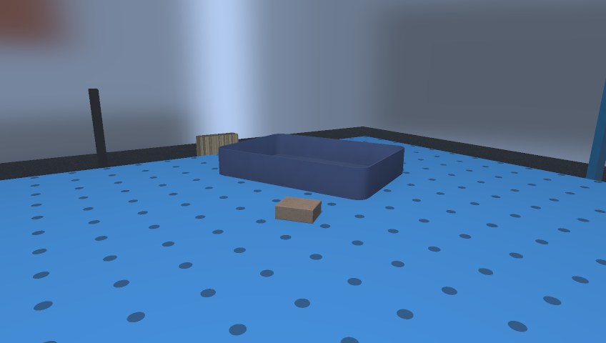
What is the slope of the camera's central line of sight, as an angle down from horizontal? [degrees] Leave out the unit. 15
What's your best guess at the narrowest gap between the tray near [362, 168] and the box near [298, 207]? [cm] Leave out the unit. 8
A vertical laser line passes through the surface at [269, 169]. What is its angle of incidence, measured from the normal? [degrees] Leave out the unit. 90
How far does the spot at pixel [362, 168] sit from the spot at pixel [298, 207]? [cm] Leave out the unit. 13
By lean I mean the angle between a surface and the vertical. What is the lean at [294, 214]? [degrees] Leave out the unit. 0
